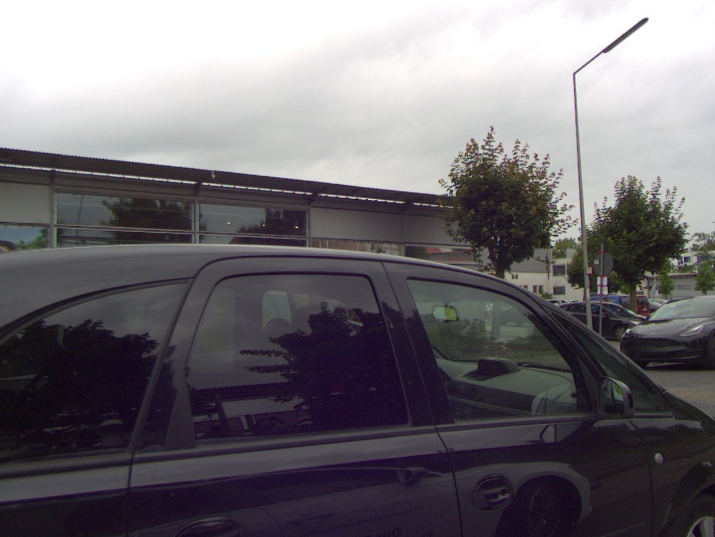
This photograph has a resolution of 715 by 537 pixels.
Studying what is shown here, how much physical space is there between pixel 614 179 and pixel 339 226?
13630mm

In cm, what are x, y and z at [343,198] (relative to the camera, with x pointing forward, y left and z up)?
(1880, 47, 229)

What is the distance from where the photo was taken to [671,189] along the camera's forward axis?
23.3 metres

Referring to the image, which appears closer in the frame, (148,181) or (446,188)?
(148,181)

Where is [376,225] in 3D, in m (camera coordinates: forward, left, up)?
(19.47, -0.66, 1.43)

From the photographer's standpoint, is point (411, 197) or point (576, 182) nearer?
point (576, 182)

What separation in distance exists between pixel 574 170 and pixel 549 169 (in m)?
0.85

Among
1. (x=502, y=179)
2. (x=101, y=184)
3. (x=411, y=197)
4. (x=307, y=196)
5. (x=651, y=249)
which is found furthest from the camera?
(x=651, y=249)

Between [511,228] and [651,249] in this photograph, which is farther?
[651,249]

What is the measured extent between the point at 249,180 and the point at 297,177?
1481mm

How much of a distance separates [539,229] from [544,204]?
136 cm

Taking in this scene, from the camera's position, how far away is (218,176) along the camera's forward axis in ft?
52.5

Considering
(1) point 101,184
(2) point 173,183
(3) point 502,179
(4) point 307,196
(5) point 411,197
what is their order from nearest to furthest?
(1) point 101,184, (2) point 173,183, (3) point 502,179, (4) point 307,196, (5) point 411,197

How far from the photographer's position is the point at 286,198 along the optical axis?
57.5ft

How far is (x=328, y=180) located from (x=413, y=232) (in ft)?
15.1

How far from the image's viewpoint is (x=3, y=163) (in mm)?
13228

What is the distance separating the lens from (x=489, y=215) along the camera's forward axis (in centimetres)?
1723

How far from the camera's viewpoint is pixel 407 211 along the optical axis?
2025 centimetres

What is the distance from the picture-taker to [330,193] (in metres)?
18.2

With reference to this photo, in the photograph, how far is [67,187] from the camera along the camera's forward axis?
14.2 metres

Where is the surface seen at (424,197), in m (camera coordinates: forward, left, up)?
(20.13, -2.42, 2.46)

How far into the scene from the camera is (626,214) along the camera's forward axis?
2415cm

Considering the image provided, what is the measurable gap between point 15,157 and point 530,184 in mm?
14137
